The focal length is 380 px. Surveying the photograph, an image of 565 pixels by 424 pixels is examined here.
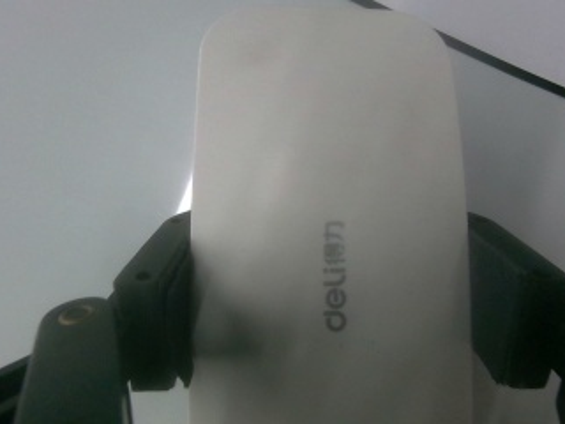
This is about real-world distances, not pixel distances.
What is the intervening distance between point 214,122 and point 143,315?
0.145ft

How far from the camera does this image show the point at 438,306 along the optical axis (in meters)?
0.08

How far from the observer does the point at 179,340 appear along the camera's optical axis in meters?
0.08

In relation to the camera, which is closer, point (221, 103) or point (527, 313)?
point (527, 313)

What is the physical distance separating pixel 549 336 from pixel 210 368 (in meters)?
0.07

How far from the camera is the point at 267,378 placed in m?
0.08

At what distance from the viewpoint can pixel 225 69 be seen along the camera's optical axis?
0.09 m

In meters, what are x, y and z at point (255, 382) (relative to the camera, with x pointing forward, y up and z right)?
(0.082, -0.036, -0.006)

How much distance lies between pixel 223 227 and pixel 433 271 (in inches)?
1.85

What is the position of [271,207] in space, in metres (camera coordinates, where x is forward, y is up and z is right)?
(0.084, 0.001, -0.002)

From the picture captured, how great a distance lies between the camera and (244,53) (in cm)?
9.1

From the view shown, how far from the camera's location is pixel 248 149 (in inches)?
3.40

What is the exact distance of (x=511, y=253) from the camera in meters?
0.07

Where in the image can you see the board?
(46,133)

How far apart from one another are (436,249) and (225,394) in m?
0.06

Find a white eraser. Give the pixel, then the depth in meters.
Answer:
(329, 219), 0.084 meters

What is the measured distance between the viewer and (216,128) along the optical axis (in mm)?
88
